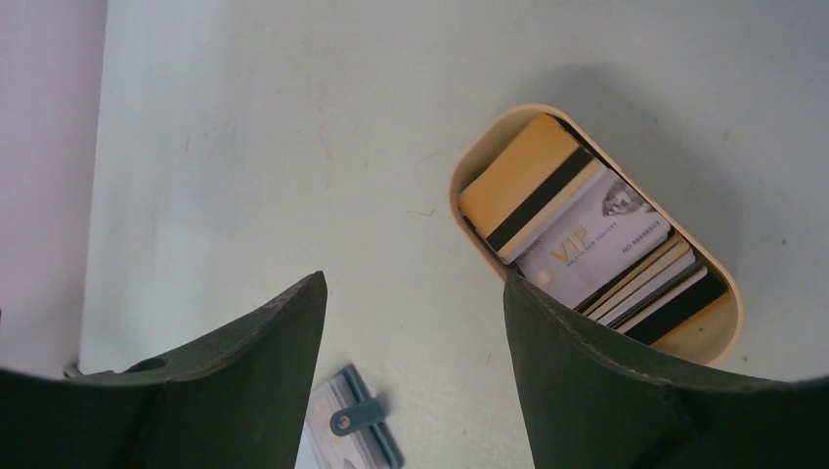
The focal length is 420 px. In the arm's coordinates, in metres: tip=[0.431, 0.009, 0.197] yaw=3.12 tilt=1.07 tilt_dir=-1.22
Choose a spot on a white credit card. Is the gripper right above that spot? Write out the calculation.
White credit card: pixel (608, 230)
Where the gripper would land: (554, 272)
Offset right in the image ≈ 0.041 m
Offset up in the image ≈ 0.027 m
Image right, in the arm's axes = (cos(yaw), sin(yaw)) = (cos(3.12), sin(3.12)) = (-1.000, 0.022)
Image up, in the arm's axes = (-sin(yaw), cos(yaw)) = (-0.022, -1.000)
Move = offset right * image right + offset up * image up = 0.041 * (-1.000, 0.022) + 0.027 * (-0.022, -1.000) = (-0.042, -0.026) m
Target = tip + move = (0.431, 0.009) + (-0.042, -0.026) = (0.389, -0.017) m
Length of the move = sqrt((-0.042)^2 + (-0.026)^2) = 0.049 m
Lined up (within 0.02 m)? 0.049 >= 0.02, so no
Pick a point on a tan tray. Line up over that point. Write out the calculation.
Tan tray: pixel (700, 341)
Where the gripper would land: (554, 272)
Offset right in the image ≈ 0.087 m
Offset up in the image ≈ -0.038 m
Image right, in the arm's axes = (cos(yaw), sin(yaw)) = (cos(3.12), sin(3.12)) = (-1.000, 0.022)
Image up, in the arm's axes = (-sin(yaw), cos(yaw)) = (-0.022, -1.000)
Move = offset right * image right + offset up * image up = 0.087 * (-1.000, 0.022) + (-0.038) * (-0.022, -1.000) = (-0.086, 0.040) m
Target = tip + move = (0.431, 0.009) + (-0.086, 0.040) = (0.345, 0.049) m
Length of the move = sqrt((-0.086)^2 + 0.040^2) = 0.095 m
Lined up already (within 0.02 m)? 0.095 >= 0.02, so no
